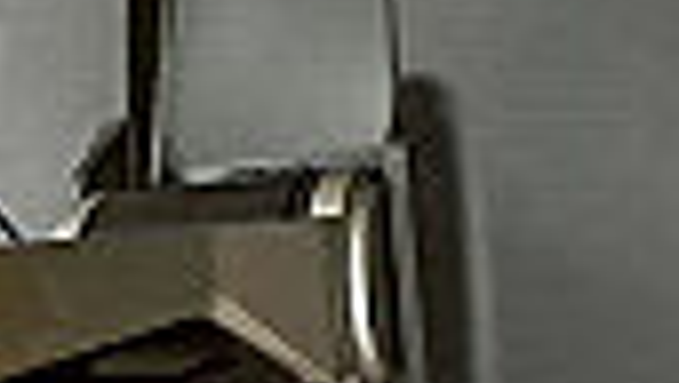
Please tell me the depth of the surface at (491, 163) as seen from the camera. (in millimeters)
It's 379 millimeters away.

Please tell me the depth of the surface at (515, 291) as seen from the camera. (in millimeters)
It's 366 millimeters away.

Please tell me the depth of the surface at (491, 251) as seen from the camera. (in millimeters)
It's 371 millimeters away.

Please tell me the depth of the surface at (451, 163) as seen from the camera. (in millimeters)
It's 384 millimeters away.

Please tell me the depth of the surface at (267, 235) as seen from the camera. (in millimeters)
It's 284 millimeters away.

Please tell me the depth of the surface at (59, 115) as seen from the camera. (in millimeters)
It's 503 millimeters away.

